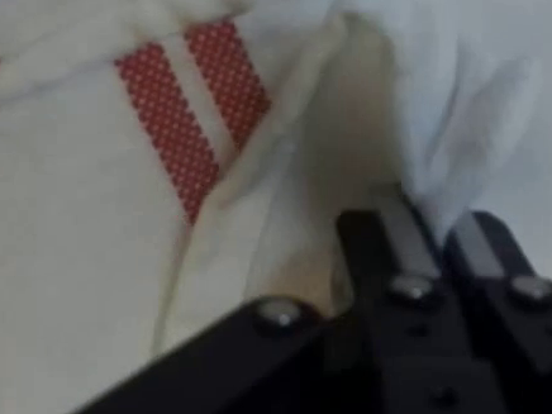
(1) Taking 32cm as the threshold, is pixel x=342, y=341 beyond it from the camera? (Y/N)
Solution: N
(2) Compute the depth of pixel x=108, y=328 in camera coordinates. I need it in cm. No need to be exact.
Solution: Around 20cm.
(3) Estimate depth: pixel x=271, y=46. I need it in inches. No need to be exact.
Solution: That's 7in.
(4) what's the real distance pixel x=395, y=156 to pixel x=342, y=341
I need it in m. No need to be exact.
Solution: I get 0.05m.
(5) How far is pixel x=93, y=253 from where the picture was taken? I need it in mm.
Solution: 191mm.
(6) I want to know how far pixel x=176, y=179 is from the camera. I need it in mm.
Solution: 187mm from the camera.
